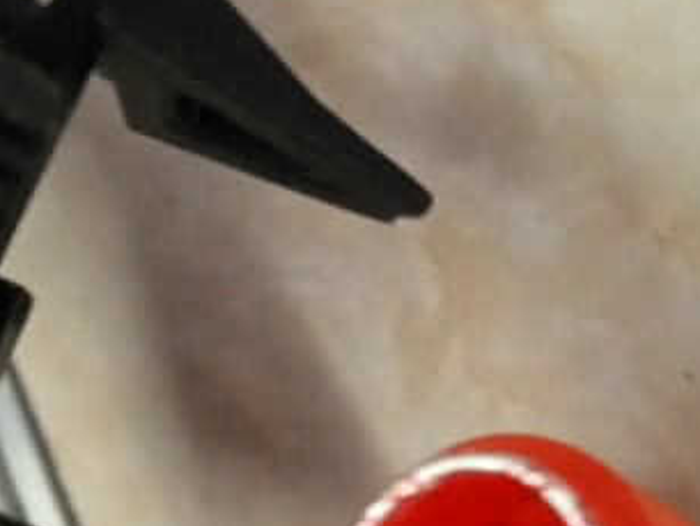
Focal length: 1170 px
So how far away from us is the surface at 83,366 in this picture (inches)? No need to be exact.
13 in or so.
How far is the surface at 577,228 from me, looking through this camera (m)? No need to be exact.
Maybe 0.29 m.
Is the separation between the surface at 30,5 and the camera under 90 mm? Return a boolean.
False
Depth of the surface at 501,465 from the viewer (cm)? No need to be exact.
That's 17 cm.
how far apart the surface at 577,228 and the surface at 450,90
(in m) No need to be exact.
It's about 0.05 m.
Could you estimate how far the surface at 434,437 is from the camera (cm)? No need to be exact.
Roughly 29 cm from the viewpoint.
